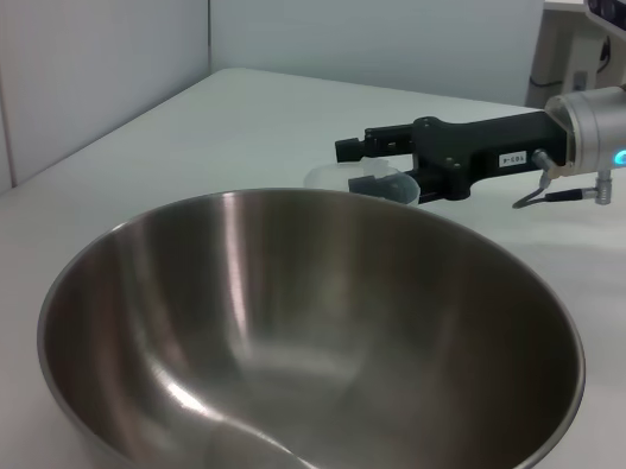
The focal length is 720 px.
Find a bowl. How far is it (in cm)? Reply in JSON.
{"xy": [223, 296], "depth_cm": 40.6}
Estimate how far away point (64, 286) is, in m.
0.33
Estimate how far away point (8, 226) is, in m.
0.55
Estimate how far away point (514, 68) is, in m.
0.84
